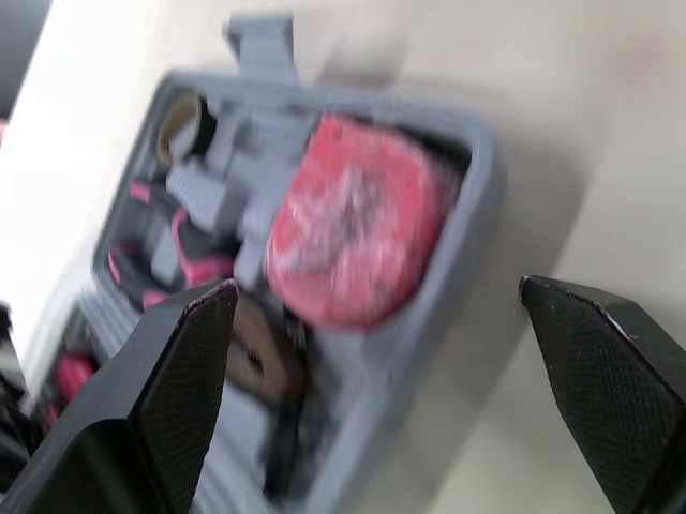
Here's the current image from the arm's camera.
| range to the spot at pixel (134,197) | 23 cm |
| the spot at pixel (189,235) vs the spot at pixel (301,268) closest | the spot at pixel (301,268) |
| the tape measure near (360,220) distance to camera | 11 cm |
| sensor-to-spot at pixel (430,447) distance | 10 cm |
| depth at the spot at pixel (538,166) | 10 cm |
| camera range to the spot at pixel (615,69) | 9 cm |
